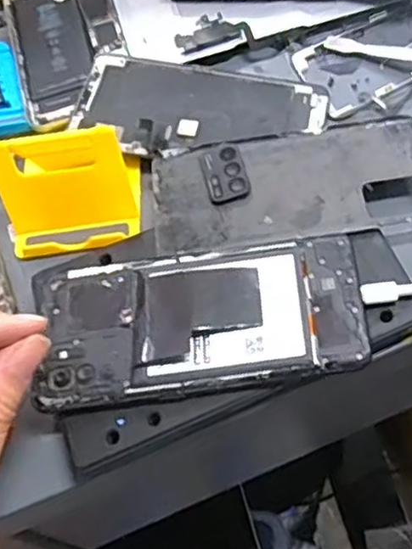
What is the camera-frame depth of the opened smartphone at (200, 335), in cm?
32.1
